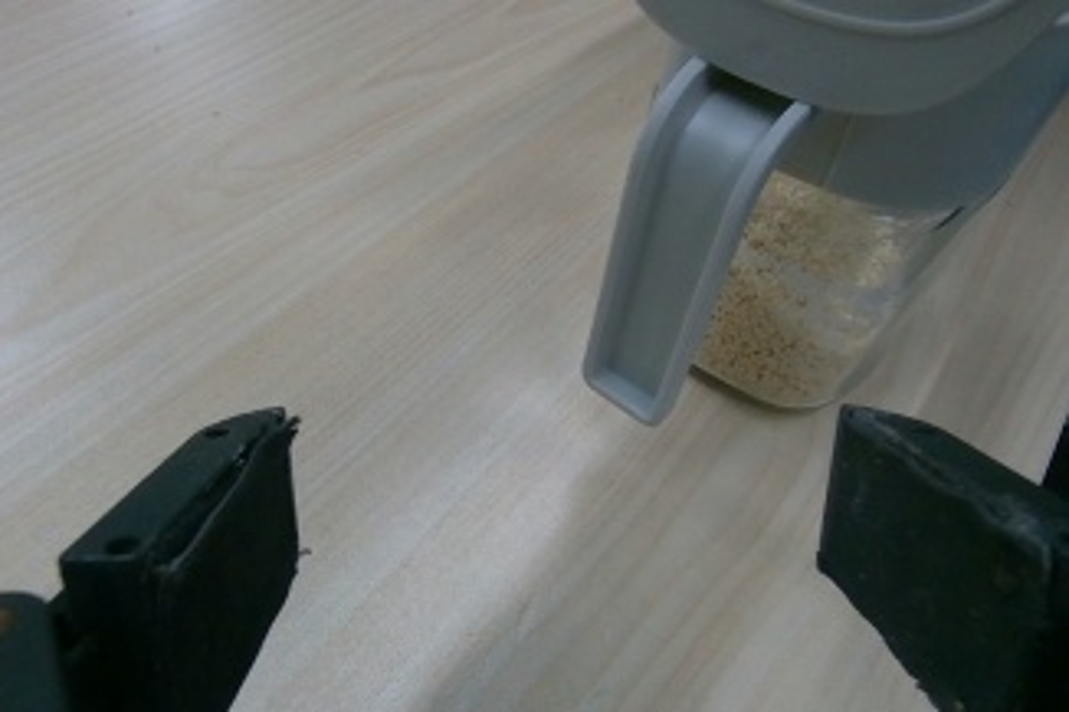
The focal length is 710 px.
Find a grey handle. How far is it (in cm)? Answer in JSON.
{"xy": [719, 129], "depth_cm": 11.9}
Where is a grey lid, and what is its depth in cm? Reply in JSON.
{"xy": [854, 57], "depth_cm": 10.3}
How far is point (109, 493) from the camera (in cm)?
17.0
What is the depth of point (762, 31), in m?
0.108
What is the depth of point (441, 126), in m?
0.268
